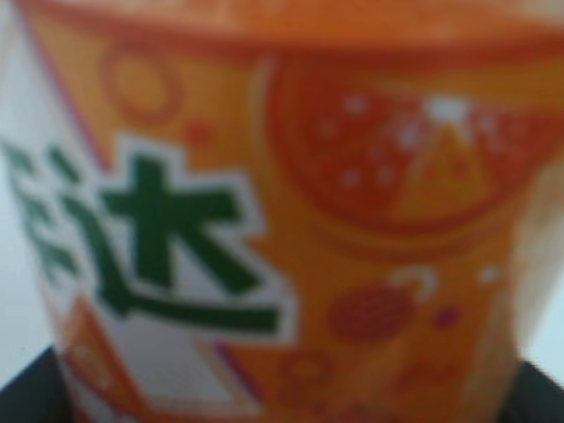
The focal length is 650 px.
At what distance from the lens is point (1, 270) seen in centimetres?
20.7

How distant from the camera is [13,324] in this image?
7.56 inches

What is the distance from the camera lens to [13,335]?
0.621 feet

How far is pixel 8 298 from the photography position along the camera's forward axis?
199 mm
